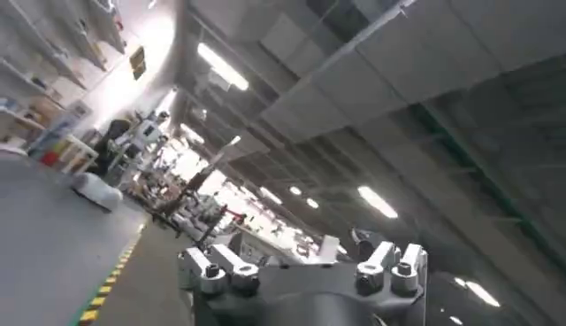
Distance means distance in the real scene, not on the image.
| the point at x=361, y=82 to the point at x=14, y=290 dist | 11 feet |
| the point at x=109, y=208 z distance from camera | 13 feet |
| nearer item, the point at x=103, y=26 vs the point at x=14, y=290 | The point at x=14, y=290 |
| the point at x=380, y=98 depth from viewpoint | 11 feet |
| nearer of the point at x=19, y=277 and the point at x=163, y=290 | The point at x=19, y=277 |
